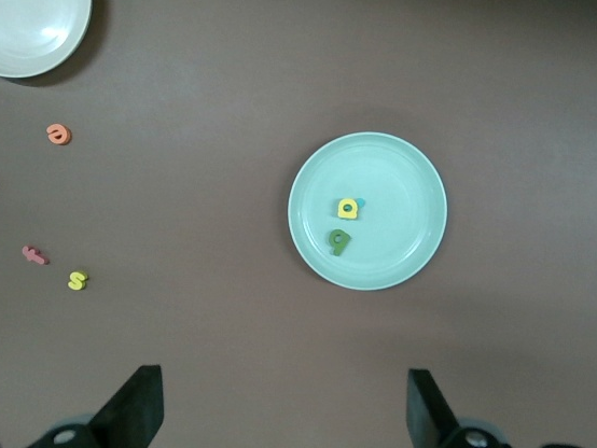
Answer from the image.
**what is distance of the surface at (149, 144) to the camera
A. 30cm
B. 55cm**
B.

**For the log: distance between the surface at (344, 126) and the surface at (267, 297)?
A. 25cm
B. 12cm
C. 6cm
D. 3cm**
A.

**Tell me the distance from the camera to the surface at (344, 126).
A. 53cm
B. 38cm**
A.

